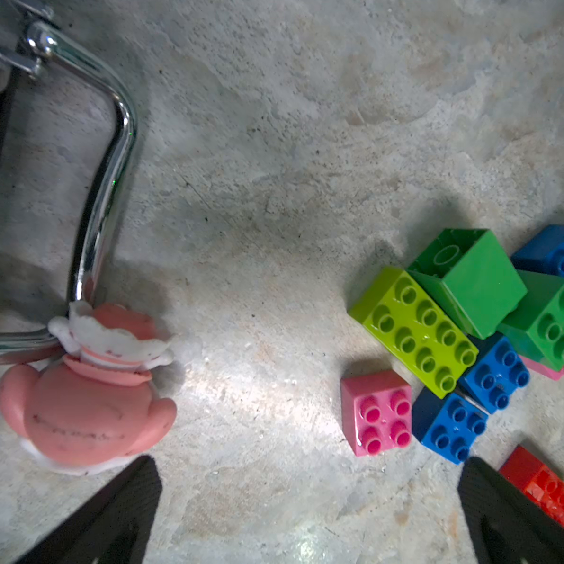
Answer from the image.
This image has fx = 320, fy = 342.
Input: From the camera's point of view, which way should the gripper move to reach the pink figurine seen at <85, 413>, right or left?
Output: left
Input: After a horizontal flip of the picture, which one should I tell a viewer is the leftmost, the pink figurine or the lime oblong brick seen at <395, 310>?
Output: the lime oblong brick
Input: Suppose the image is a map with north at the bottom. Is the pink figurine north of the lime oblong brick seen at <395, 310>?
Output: yes
